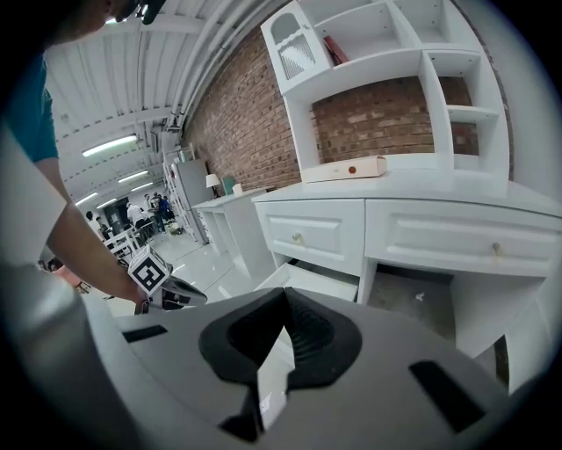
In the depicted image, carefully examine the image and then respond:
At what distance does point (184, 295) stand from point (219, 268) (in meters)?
1.268

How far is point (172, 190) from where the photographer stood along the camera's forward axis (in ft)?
6.931

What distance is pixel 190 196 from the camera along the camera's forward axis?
177.0 centimetres

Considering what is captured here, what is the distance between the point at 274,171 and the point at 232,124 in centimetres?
82.4

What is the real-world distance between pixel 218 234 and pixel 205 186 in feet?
3.220

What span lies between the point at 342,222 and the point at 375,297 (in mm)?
757

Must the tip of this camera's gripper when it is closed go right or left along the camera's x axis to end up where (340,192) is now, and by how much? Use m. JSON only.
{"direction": "right", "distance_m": 0.126}

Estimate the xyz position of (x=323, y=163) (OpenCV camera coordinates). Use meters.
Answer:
(0.257, -0.494, 0.859)

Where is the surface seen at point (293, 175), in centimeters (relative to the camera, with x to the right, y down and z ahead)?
(5.4, -48.3, 105.9)

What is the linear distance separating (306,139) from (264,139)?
0.544 meters

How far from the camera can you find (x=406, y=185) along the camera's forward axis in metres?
0.221

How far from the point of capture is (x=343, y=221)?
1.002 feet

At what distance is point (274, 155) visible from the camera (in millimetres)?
1079

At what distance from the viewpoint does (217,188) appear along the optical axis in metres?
1.922

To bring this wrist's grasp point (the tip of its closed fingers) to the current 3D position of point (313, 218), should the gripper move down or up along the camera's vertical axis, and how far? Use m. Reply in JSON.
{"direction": "up", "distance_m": 0.093}

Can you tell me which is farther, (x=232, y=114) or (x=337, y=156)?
(x=232, y=114)

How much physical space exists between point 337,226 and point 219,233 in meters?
1.592

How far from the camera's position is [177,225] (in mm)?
3087

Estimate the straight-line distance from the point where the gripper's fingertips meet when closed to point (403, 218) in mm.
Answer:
277

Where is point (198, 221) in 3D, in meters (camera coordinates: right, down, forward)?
(-1.435, -0.180, 1.926)

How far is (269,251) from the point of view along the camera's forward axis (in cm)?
126.8

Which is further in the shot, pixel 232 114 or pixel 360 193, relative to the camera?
pixel 232 114

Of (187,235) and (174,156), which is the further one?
(187,235)

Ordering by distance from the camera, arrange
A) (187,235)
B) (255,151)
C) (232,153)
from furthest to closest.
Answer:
(187,235) → (232,153) → (255,151)

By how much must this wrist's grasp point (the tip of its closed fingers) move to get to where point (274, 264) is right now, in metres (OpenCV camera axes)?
(-0.123, 0.271, 1.211)

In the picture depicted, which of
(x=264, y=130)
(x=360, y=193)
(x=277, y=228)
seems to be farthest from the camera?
(x=264, y=130)

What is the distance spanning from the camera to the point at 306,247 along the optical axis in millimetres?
426
